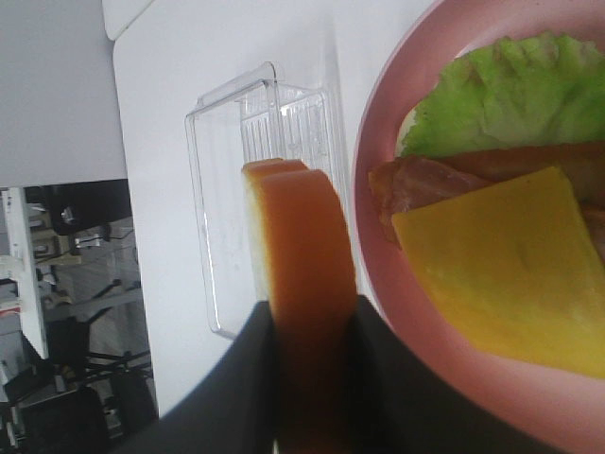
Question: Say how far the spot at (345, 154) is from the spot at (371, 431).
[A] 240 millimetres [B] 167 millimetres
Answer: A

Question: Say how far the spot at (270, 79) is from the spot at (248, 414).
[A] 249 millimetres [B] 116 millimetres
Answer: A

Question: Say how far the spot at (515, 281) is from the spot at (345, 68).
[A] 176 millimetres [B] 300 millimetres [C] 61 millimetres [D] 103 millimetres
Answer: A

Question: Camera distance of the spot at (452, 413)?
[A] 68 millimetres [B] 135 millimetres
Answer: A

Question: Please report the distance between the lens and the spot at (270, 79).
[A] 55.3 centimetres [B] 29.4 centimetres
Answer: B

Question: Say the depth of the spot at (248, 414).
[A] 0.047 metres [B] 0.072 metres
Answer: B

